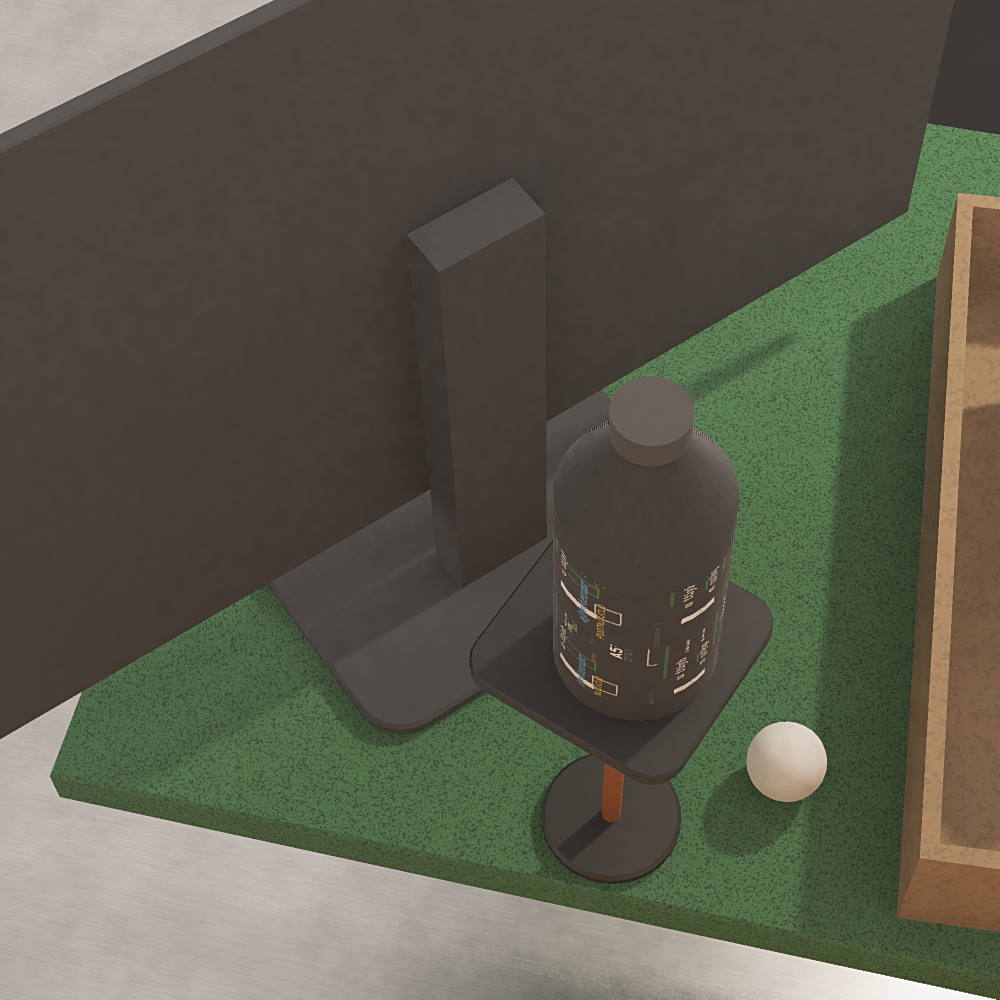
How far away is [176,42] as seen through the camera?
2.446 m

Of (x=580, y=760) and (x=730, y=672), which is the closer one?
(x=730, y=672)

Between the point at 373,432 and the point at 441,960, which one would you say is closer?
the point at 373,432

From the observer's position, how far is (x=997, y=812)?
104.6 centimetres

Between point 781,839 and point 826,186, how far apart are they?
0.336 metres

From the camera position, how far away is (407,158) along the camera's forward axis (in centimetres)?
86.0

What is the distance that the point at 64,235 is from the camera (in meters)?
0.772

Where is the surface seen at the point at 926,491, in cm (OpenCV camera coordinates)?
(23.1, -0.5, 113.5)

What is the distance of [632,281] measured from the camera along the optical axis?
3.411ft

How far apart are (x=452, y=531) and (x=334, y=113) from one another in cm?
31.1

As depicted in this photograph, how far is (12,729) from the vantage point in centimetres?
100.1

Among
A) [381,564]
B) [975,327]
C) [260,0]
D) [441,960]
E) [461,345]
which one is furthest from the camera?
[260,0]

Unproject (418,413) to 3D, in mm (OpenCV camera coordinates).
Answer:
(-39, -42, 1010)

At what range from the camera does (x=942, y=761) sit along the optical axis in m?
0.983

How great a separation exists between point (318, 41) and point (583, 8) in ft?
0.436

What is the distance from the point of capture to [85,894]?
1.886m

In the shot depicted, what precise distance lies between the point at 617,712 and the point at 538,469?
0.228 metres
